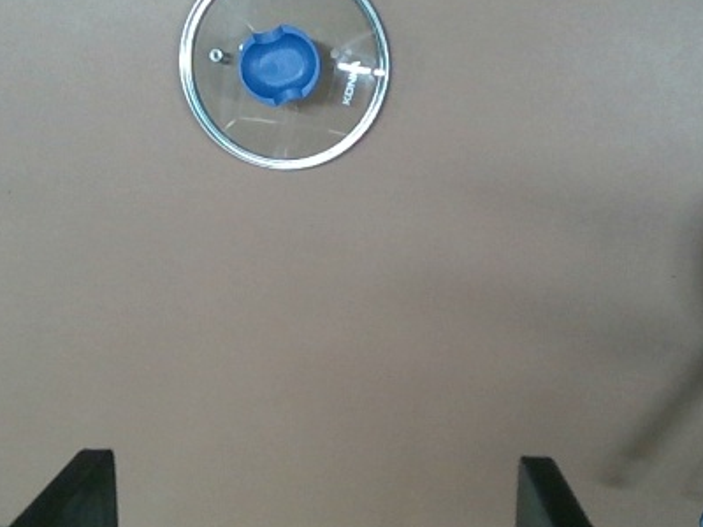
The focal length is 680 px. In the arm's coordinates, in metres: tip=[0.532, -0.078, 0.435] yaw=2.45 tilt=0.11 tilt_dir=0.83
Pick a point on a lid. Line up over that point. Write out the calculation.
Lid: pixel (287, 64)
Going straight down, the gripper lands at: (351, 207)
Offset right in the picture ≈ -0.045 m
Offset up in the picture ≈ 0.120 m
Picture right, in the arm's axes = (cos(yaw), sin(yaw)) = (cos(2.45), sin(2.45)) = (-0.770, 0.638)
Picture up, in the arm's axes = (-sin(yaw), cos(yaw)) = (-0.638, -0.770)
Move = offset right * picture right + offset up * picture up = -0.045 * (-0.770, 0.638) + 0.120 * (-0.638, -0.770) = (-0.042, -0.121) m
New position = tip + move = (0.532, -0.078) + (-0.042, -0.121) = (0.490, -0.199) m
Length of the move = sqrt((-0.042)^2 + (-0.121)^2) = 0.128 m
Lined up before the move (within 0.02 m)? 0.128 >= 0.02, so no
